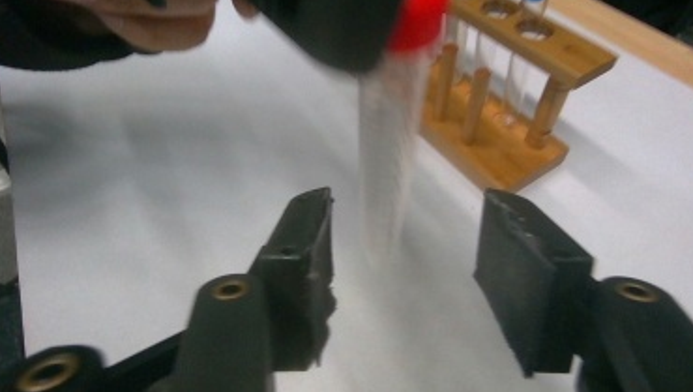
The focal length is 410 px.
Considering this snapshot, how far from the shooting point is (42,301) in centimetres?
23.4

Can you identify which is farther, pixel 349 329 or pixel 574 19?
pixel 574 19

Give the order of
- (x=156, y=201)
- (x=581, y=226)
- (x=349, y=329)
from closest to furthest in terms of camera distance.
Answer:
1. (x=349, y=329)
2. (x=581, y=226)
3. (x=156, y=201)

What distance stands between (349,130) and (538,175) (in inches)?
5.46

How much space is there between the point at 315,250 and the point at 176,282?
18.6cm

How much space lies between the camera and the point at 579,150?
0.289 meters

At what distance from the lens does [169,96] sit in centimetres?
34.5

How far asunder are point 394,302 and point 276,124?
16.9 cm

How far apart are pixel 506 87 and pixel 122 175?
27.3 centimetres

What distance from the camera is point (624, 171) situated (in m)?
0.276

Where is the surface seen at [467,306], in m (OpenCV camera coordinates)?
(0.067, 0.061, 0.220)

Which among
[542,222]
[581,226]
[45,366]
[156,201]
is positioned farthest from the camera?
[156,201]

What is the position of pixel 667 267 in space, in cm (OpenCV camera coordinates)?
(18.9, 4.2, 22.9)

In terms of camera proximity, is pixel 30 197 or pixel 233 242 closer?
pixel 233 242

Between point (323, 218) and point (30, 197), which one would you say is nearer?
point (323, 218)

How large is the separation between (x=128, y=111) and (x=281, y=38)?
153mm

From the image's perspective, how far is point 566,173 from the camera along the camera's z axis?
0.276 metres

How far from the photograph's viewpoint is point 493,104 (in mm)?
301

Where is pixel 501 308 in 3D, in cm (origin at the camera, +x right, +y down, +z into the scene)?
(3.4, 2.5, 8.7)

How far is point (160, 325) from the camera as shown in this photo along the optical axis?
222 mm

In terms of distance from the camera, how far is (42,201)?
28.0 cm

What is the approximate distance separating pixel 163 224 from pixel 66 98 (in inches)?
6.87

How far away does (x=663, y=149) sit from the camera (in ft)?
0.941
